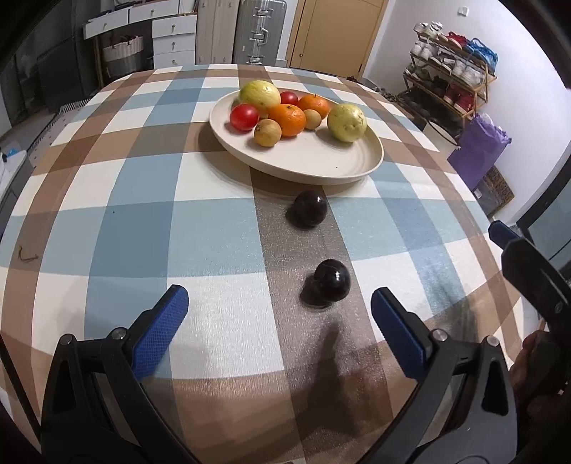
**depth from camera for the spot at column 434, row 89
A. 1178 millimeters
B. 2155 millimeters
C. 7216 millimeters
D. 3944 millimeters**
A.

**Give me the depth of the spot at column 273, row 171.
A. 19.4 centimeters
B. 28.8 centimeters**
A.

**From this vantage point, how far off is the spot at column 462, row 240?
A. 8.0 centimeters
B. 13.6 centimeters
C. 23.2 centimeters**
C.

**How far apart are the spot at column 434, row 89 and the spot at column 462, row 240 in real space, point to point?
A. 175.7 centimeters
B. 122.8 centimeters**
A.

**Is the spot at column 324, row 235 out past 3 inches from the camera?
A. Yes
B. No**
A.

